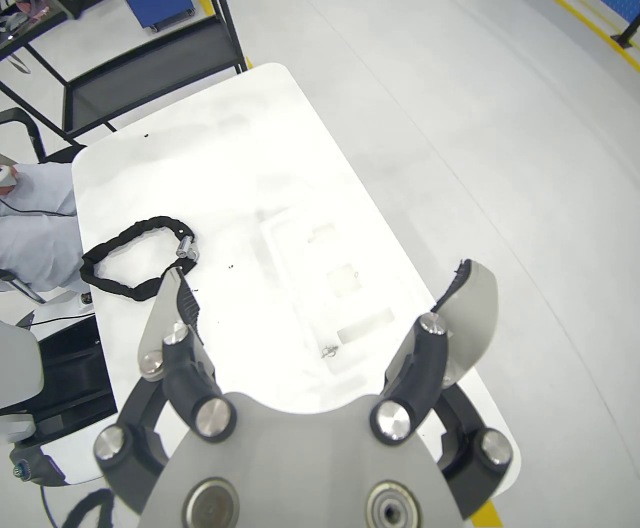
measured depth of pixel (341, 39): 143 cm
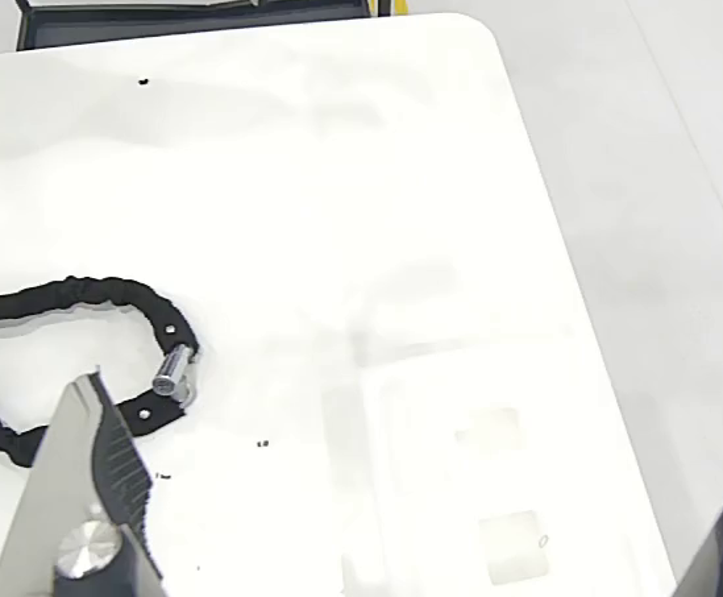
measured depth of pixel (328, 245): 60 cm
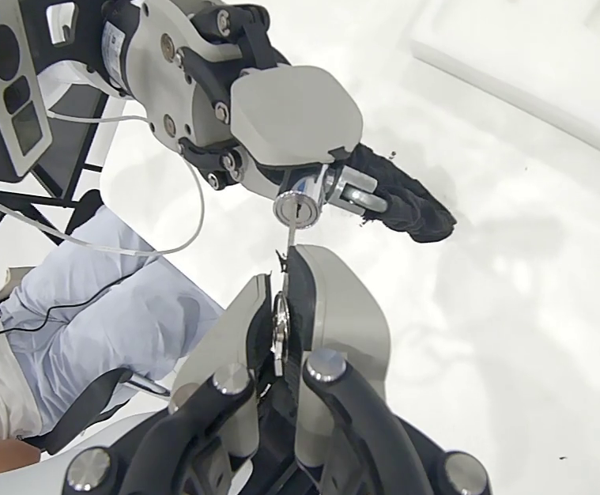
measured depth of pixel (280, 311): 11 cm
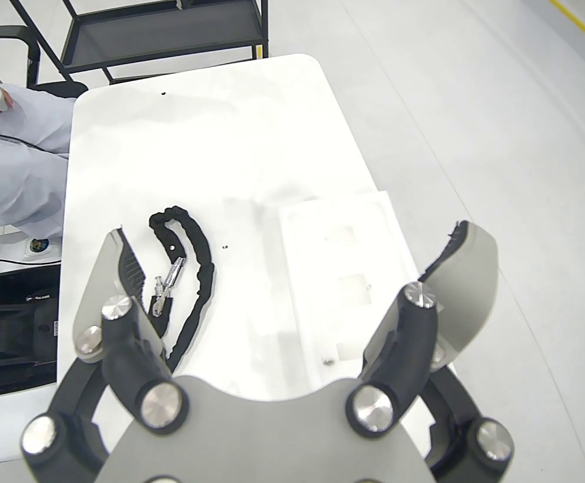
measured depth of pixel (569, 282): 114 cm
